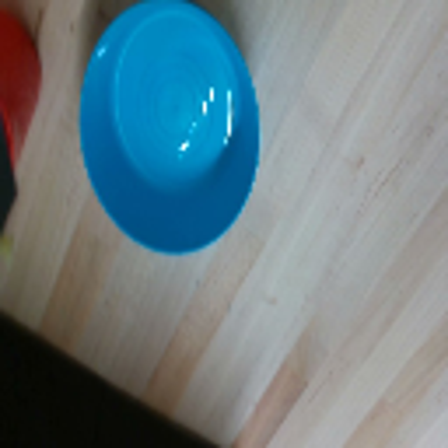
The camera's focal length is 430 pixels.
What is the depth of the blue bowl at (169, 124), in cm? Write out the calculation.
Real size ≈ 12.9 cm
Opposite edges: (82, 127), (257, 127)
Size in the image = 257 − 82 = 175 px
Depth = focal length × real size / size in the image = 430 × 12.9 / 175 = 31.7 cm
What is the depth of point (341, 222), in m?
0.355
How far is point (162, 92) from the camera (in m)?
0.332
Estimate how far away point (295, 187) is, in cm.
34.7
